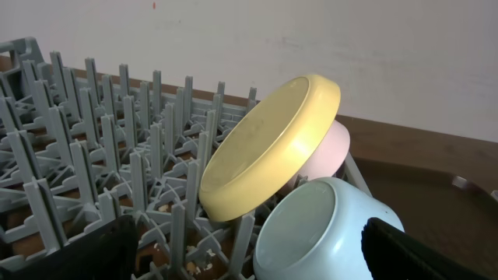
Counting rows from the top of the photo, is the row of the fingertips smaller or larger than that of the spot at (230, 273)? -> smaller
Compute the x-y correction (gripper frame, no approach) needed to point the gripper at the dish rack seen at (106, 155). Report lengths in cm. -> left by 17.0, down by 7.5
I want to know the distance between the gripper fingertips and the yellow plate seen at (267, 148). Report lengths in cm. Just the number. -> 9.9
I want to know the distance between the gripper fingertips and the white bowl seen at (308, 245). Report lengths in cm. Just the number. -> 7.6
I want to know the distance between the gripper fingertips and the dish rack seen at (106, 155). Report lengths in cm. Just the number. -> 26.4
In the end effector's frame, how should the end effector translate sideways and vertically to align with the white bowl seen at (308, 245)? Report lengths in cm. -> right by 3.6, down by 5.4
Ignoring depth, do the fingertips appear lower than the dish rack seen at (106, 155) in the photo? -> yes
